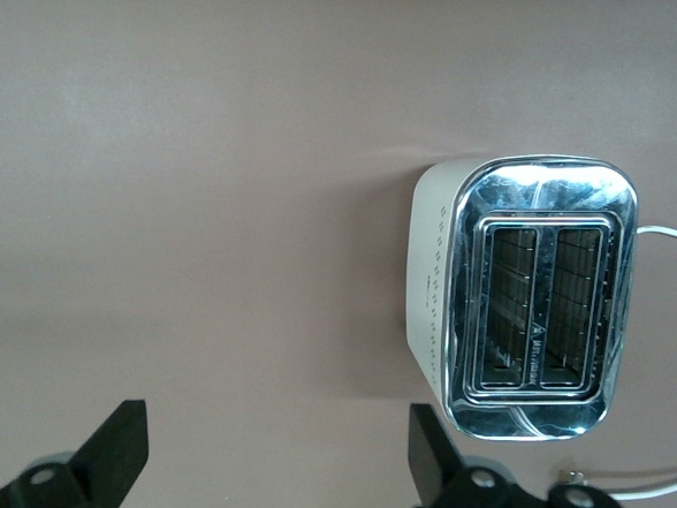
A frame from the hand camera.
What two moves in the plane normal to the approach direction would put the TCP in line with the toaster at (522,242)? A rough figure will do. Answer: right: 189mm / up: 42mm
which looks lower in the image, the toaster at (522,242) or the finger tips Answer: the finger tips
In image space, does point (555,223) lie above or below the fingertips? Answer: above
